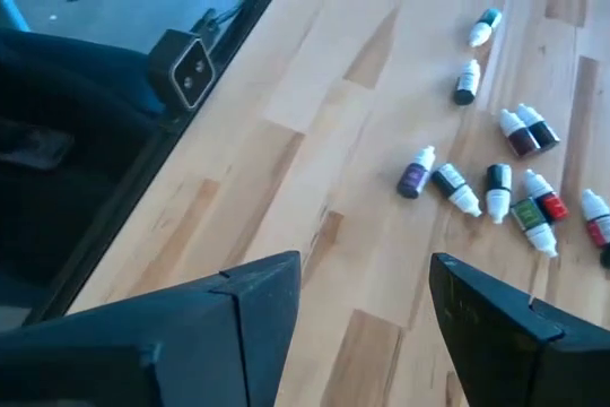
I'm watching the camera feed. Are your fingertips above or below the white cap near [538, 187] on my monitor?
Below
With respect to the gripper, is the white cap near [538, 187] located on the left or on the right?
Right
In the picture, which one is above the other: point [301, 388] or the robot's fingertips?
The robot's fingertips
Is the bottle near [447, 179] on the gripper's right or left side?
Right
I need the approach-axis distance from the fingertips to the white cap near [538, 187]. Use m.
0.185 m
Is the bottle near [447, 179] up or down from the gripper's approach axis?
Down
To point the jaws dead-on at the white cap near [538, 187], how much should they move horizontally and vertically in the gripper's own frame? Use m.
0.153 m to the right, 0.034 m down
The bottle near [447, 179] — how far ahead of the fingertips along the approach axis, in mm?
182 mm
